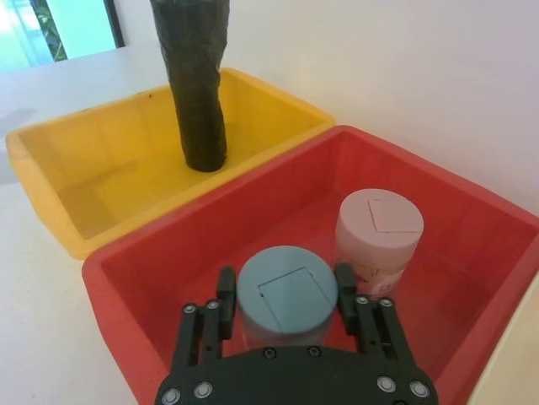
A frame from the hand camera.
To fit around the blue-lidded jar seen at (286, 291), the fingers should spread 4.9 cm.
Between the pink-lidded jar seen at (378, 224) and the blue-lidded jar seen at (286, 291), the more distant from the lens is the pink-lidded jar.
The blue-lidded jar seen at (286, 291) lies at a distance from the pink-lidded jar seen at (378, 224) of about 7.0 cm.
